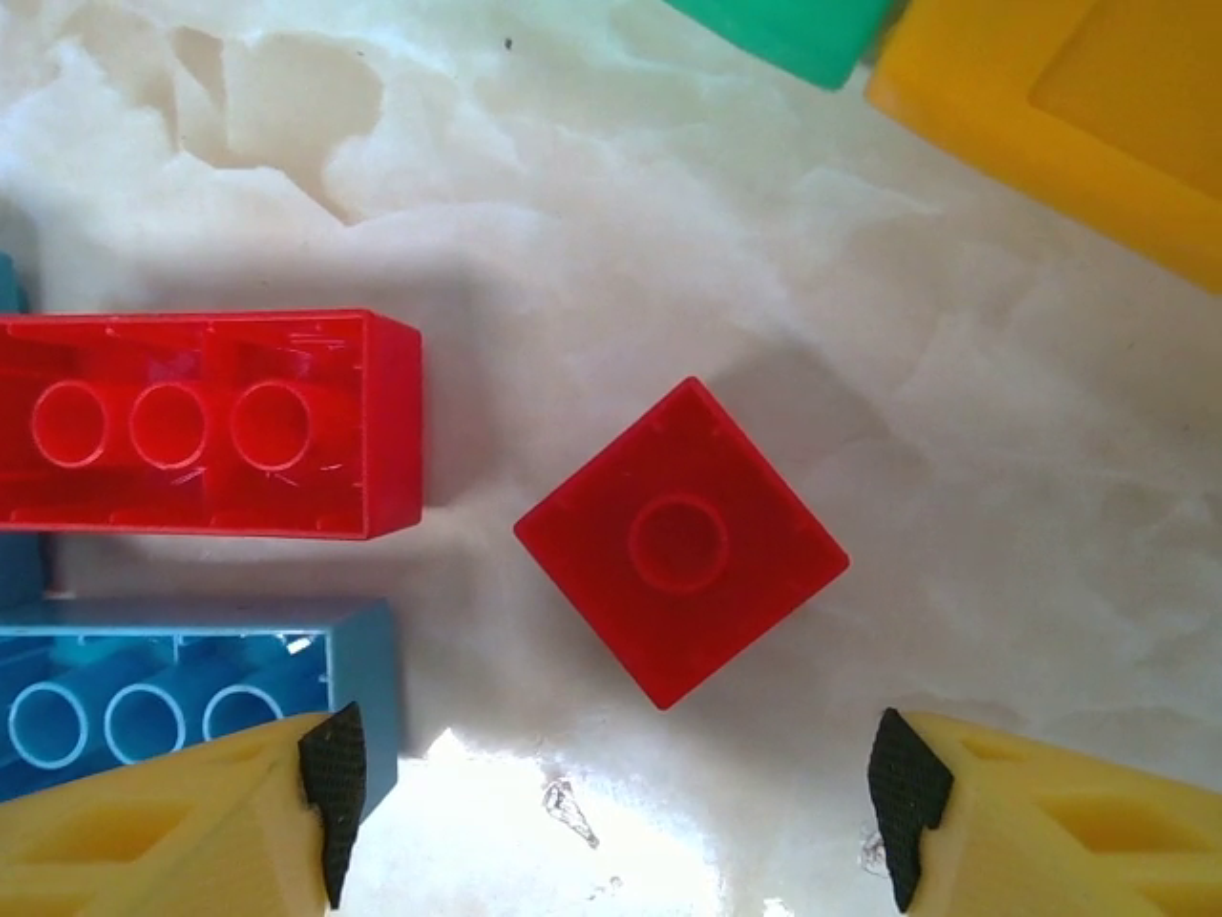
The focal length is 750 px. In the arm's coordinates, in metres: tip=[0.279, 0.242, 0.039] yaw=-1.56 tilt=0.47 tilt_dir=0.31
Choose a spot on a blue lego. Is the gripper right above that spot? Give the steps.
Blue lego: at (107, 686)
Spot straight below the gripper: (642, 681)
Error right in the picture: about -0.083 m
Error up in the picture: about 0.002 m
Picture right, in the arm's axes = (cos(yaw), sin(yaw)) = (cos(-1.56), sin(-1.56)) = (0.011, -1.000)
Picture up, in the arm's axes = (-sin(yaw), cos(yaw)) = (1.000, 0.011)
Move = error right * picture right + error up * picture up = -0.083 * (0.011, -1.000) + 0.002 * (1.000, 0.011) = (0.001, 0.083) m
New position = tip + move = (0.279, 0.242) + (0.001, 0.083) = (0.280, 0.325) m
Distance to move = sqrt(0.001^2 + 0.083^2) = 0.083 m
Lined up (within 0.02 m)? 0.083 >= 0.02, so no
